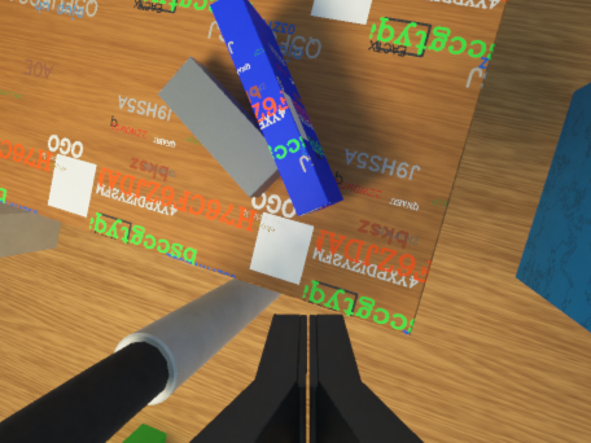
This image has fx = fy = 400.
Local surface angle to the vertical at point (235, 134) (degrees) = 90
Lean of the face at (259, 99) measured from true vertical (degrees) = 90
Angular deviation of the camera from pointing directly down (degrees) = 15
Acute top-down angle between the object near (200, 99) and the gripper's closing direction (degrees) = 46
